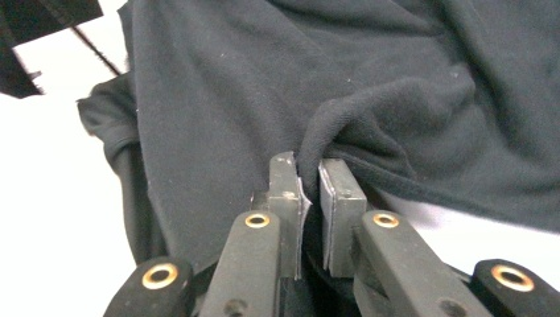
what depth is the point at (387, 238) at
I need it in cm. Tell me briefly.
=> The point at (387, 238) is at a depth of 6.7 centimeters.
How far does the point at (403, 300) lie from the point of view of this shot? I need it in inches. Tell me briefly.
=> The point at (403, 300) lies at roughly 2.0 inches from the camera.
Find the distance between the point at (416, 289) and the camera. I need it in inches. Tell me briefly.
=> The point at (416, 289) appears at a camera distance of 2.0 inches.
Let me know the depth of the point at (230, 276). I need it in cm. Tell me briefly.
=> The estimated depth of the point at (230, 276) from the camera is 5.5 centimeters.
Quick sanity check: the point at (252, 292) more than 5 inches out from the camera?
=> no
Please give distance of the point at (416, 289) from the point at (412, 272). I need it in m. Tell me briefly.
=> From the point at (416, 289) to the point at (412, 272) it is 0.005 meters.
